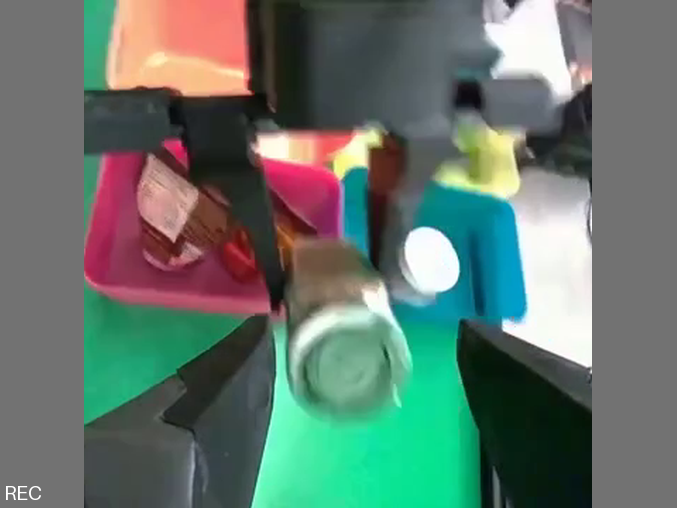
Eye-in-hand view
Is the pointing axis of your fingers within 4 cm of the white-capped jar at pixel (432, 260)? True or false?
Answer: False
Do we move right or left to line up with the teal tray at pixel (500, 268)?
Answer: right
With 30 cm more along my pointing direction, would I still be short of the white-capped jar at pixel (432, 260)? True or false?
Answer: False
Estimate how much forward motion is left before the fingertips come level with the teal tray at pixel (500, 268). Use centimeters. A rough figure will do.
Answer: 33
